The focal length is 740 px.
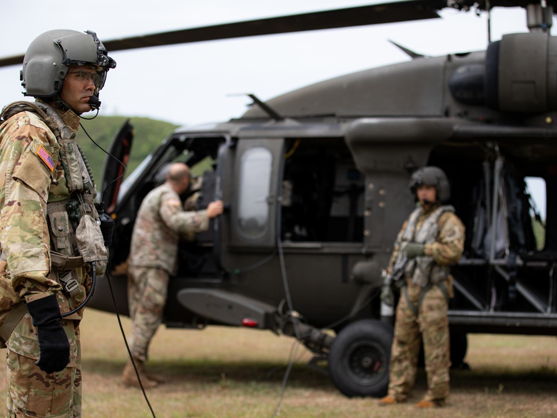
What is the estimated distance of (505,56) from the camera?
20.9 feet

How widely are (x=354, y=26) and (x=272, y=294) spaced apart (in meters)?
2.64

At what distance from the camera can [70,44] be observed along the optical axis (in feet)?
10.6

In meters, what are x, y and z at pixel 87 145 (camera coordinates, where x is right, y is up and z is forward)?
(-5.98, 1.98, 23.21)

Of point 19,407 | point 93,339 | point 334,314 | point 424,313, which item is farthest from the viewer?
point 93,339

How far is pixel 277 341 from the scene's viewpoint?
419 inches

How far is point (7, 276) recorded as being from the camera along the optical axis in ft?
9.88

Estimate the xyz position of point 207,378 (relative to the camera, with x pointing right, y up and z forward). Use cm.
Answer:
(-71, -170, 745)

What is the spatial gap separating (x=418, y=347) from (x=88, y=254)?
378 cm

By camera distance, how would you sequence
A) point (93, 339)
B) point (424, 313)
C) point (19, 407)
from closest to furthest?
point (19, 407) → point (424, 313) → point (93, 339)

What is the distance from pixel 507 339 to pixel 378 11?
623 cm

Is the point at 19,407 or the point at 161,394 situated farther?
the point at 161,394

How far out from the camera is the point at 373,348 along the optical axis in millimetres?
6703

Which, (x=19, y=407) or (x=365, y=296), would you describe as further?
(x=365, y=296)

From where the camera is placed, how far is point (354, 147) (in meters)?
6.87

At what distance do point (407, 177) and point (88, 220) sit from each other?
413cm

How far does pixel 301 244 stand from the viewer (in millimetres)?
7123

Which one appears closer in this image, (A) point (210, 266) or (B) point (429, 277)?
(B) point (429, 277)

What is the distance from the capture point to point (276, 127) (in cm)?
733

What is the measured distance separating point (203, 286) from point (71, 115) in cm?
418

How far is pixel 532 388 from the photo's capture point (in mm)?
6763

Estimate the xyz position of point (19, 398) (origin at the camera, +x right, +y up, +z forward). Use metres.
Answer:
(-1.04, -0.76, 2.98)

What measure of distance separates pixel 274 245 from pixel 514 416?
2753mm
